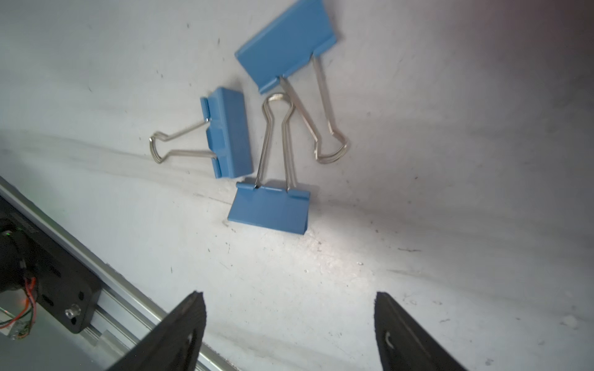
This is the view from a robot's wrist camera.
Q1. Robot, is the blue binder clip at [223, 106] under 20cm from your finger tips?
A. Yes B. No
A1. A

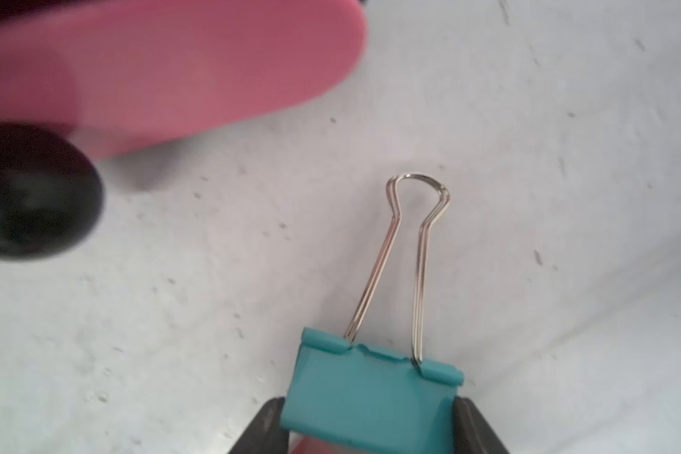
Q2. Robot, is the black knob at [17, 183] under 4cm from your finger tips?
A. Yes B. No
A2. B

